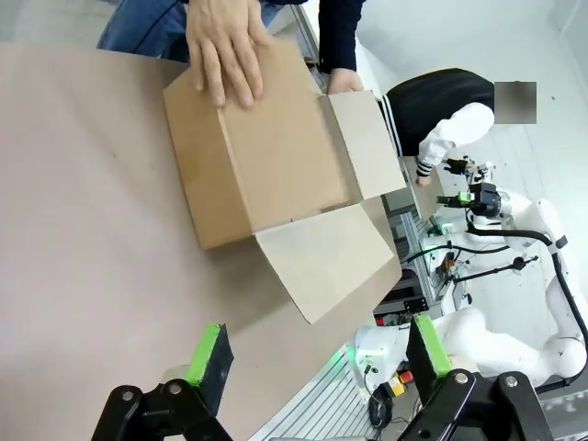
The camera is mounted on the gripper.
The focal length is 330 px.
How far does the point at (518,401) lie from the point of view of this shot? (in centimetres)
7.7
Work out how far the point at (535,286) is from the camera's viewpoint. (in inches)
104.1
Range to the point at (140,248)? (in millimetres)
375
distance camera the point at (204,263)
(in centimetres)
45.3
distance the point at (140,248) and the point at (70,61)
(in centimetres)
27.1
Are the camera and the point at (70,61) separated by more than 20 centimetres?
Yes
